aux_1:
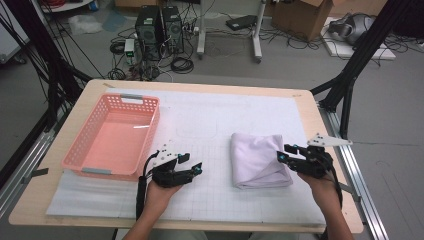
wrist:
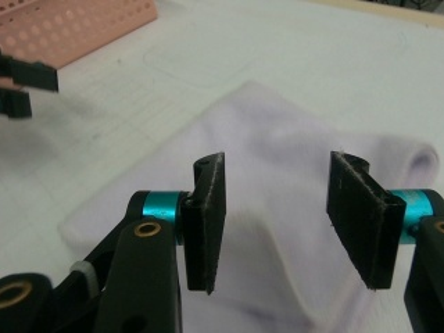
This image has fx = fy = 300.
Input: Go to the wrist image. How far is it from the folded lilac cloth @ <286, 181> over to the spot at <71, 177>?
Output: Around 19.1 cm.
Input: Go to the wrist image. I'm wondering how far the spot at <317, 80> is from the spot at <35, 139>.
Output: Best guess: 29.7 cm.
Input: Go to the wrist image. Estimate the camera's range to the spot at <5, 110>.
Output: I'd say 24.6 cm.
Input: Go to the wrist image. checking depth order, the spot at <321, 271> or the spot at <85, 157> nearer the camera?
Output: Pretty sure it's the spot at <321, 271>.
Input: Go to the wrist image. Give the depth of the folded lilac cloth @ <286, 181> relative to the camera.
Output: The folded lilac cloth @ <286, 181> sits about 23.0 cm away.
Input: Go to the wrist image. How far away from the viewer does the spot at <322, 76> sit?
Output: It's about 30.4 cm away.
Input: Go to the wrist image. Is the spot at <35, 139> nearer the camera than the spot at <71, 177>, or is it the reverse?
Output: It's the spot at <71, 177>.
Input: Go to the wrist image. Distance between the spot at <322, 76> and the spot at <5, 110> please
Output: It's about 28.0 cm.
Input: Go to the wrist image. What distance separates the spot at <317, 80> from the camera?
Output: It's roughly 30.2 cm from the lens.
